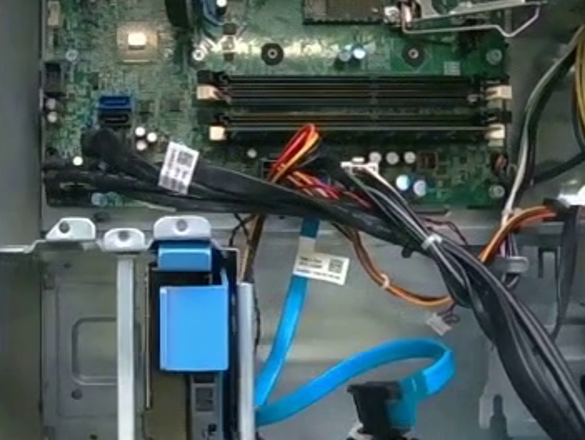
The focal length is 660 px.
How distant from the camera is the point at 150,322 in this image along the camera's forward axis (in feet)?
0.674

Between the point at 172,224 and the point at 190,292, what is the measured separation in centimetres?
2.2

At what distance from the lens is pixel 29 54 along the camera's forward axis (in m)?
0.309

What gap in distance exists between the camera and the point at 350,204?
30.2cm

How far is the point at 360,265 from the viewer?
1.218ft

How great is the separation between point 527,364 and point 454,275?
48mm

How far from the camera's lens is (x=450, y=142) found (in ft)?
1.187

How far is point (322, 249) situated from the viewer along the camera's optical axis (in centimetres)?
33.1

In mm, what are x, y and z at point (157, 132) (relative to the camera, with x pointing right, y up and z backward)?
(-71, 46, -341)

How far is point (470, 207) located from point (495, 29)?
95 mm

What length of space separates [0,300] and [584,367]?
297mm

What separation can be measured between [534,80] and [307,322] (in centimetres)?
18.1

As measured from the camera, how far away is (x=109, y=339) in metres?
0.347

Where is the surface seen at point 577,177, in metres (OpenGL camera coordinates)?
(0.154, 0.023, -0.379)

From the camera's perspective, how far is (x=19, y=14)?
11.49 inches

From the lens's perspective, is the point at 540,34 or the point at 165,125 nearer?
the point at 165,125

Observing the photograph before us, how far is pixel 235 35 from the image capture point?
0.349m

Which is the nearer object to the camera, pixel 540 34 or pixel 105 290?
pixel 105 290

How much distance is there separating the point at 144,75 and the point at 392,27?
13.4 centimetres

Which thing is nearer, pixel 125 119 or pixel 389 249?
pixel 125 119

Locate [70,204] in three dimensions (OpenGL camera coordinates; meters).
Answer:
(-0.115, 0.008, -0.334)
